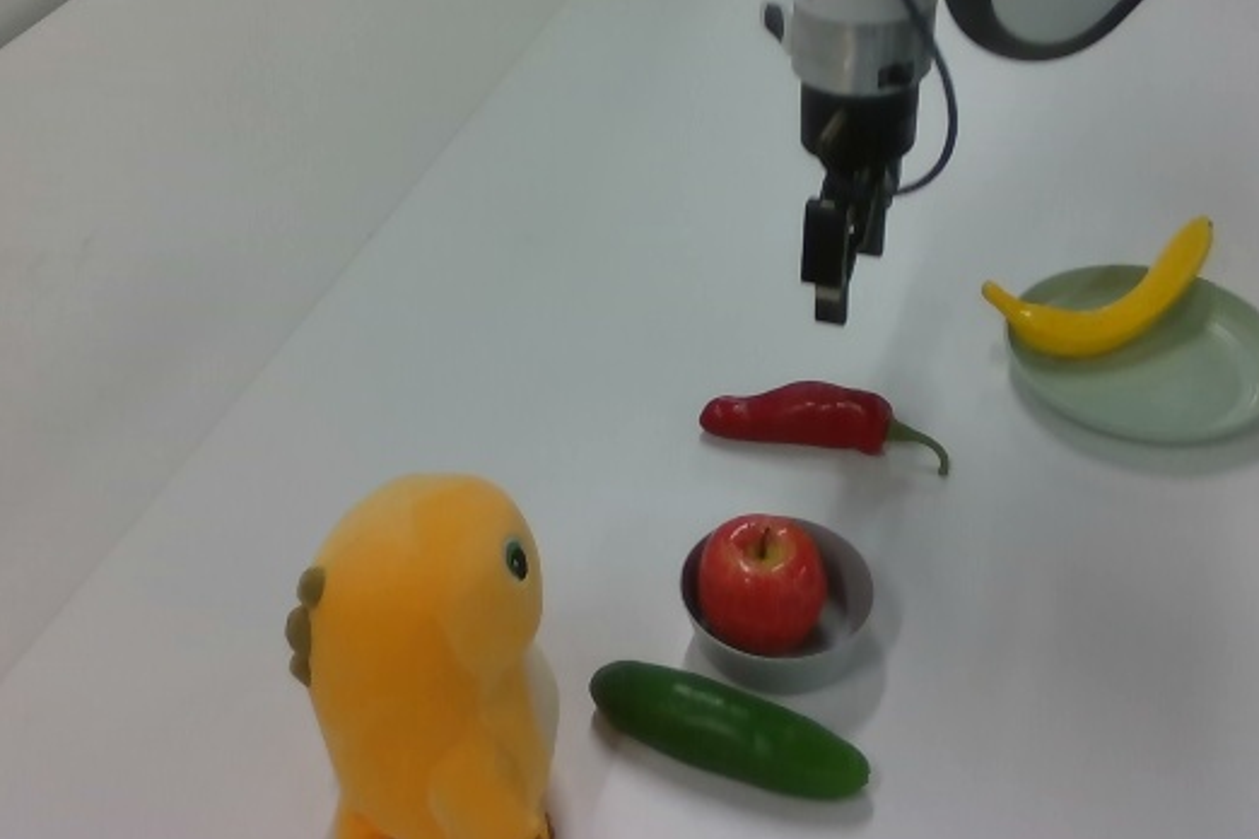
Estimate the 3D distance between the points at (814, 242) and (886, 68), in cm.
12.0
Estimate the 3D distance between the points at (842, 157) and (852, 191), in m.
0.024
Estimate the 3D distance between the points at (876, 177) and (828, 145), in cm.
6.5
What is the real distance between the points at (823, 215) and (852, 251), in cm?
4.7
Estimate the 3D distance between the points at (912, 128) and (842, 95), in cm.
5.0
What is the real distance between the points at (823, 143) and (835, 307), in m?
0.113
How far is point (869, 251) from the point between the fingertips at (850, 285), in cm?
4.4
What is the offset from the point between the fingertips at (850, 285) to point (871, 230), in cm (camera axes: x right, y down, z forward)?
1.9, -4.0, 2.0
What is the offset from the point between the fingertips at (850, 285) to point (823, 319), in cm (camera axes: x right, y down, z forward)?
-2.6, 2.3, -4.4
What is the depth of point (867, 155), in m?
0.931
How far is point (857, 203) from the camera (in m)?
0.953
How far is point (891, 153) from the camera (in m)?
0.933
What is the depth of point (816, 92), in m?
0.934
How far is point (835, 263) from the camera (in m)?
0.938
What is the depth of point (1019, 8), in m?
0.769
